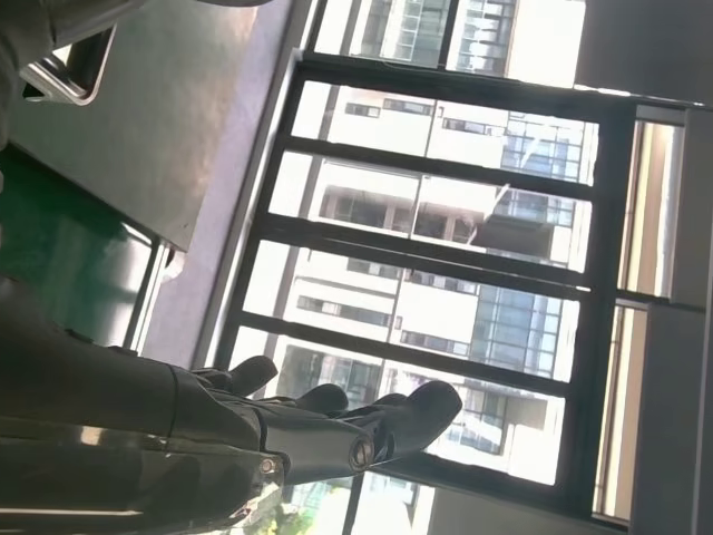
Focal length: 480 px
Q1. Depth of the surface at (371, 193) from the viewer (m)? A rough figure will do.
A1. 2.82 meters

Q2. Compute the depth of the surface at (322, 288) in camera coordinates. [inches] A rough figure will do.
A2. 107 inches

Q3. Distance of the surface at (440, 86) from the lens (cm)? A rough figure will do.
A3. 288 centimeters

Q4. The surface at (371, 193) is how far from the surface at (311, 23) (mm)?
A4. 1135 millimeters

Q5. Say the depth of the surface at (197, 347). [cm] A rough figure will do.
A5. 243 centimeters

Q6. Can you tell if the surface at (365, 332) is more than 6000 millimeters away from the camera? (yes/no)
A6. no

